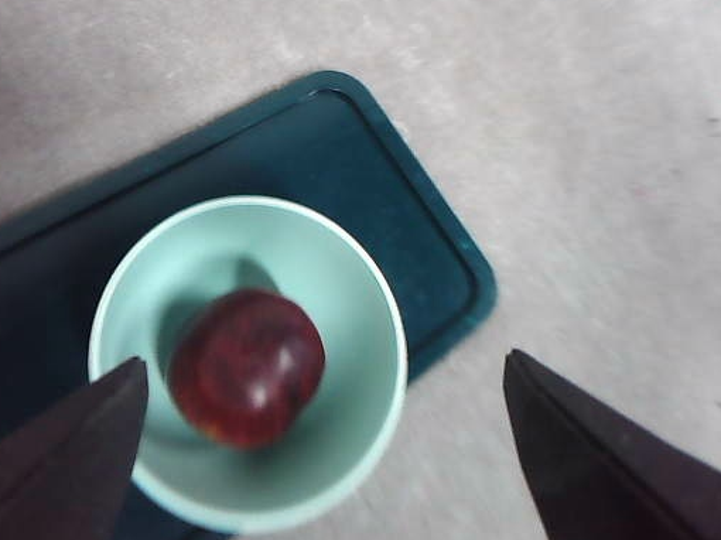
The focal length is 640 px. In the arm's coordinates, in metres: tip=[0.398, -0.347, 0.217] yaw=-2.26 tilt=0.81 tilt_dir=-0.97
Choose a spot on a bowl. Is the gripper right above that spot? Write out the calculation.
Bowl: at (380, 301)
Going straight down, the gripper lands at: (228, 435)
Gap right in the image ≈ 0.060 m
Gap up in the image ≈ 0.055 m
Image right, in the arm's axes = (cos(yaw), sin(yaw)) = (cos(-2.26), sin(-2.26)) = (-0.636, -0.772)
Image up, in the arm's axes = (-sin(yaw), cos(yaw)) = (0.772, -0.636)
Move = gap right × image right + gap up × image up = 0.060 × (-0.636, -0.772) + 0.055 × (0.772, -0.636) = (0.004, -0.081) m
Target = tip + move = (0.398, -0.347) + (0.004, -0.081) = (0.402, -0.428) m
Length of the move = √(0.004² + (-0.081)²) = 0.081 m
Lined up (within 0.02 m)? 0.081 ≥ 0.02, so no
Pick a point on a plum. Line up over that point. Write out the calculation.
Plum: at (249, 368)
Going straight down, the gripper lands at: (228, 435)
Gap right in the image ≈ 0.004 m
Gap up in the image ≈ 0.023 m
Image right, in the arm's axes = (cos(yaw), sin(yaw)) = (cos(-2.26), sin(-2.26)) = (-0.636, -0.772)
Image up, in the arm's axes = (-sin(yaw), cos(yaw)) = (0.772, -0.636)
Move = gap right × image right + gap up × image up = 0.004 × (-0.636, -0.772) + 0.023 × (0.772, -0.636) = (0.015, -0.018) m
Target = tip + move = (0.398, -0.347) + (0.015, -0.018) = (0.413, -0.365) m
Length of the move = √(0.015² + (-0.018)²) = 0.023 m
Already lined up (within 0.02 m)? 0.023 ≥ 0.02, so no
